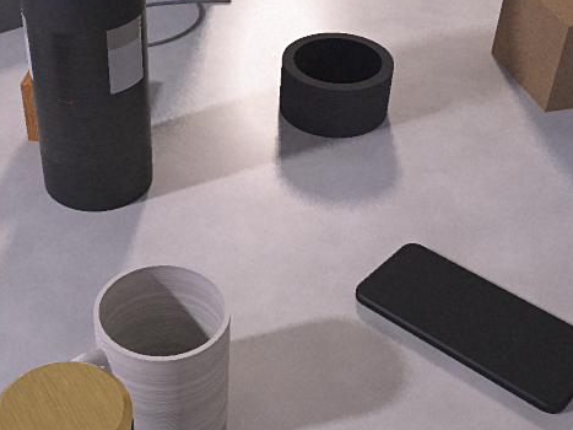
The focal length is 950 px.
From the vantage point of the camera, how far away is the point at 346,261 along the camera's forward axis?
27.72 inches

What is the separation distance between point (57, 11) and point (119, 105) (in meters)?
0.086

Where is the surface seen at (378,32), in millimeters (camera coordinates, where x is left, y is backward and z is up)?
(-91, -967, 182)

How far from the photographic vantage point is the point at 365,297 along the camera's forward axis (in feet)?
2.181

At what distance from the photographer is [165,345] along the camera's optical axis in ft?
1.989

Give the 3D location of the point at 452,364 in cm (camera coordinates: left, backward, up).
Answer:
(-10.7, -63.4, -9.7)

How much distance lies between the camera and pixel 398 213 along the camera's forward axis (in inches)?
29.53

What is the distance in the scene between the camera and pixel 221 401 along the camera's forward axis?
0.560 m

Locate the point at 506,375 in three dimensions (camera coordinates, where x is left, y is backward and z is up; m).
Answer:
(-0.138, -0.618, -0.101)

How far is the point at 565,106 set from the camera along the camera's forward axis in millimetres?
872

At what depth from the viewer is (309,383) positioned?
2.009 feet

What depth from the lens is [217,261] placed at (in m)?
0.695

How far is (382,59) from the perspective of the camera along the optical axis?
833mm
